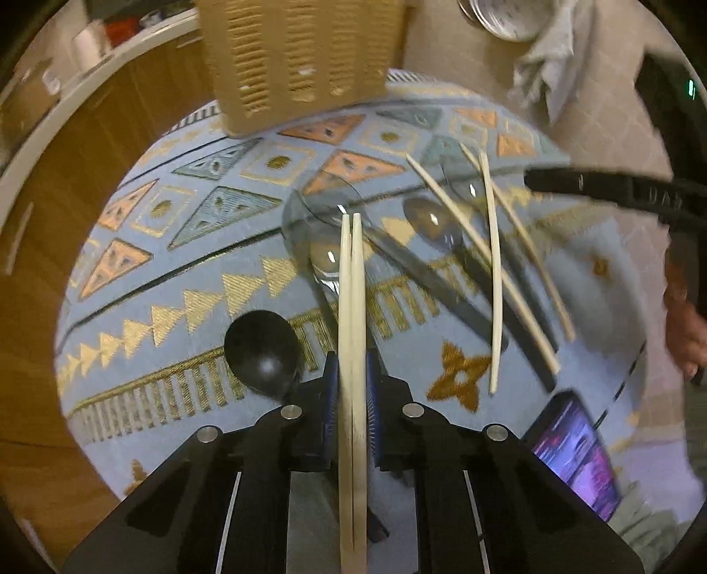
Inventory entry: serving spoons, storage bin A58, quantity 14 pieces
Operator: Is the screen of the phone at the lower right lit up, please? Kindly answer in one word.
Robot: Yes
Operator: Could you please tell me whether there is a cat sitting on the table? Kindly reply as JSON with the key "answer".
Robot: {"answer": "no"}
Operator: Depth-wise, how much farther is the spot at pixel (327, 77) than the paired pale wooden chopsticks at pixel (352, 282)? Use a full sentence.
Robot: How much farther the spot at pixel (327, 77) is than the paired pale wooden chopsticks at pixel (352, 282) from the camera: 6.5 centimeters.
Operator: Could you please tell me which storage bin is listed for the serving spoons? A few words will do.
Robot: Storage bin A58
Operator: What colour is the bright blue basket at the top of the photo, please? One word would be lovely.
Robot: Tan
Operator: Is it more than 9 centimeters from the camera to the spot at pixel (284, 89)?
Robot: Yep.
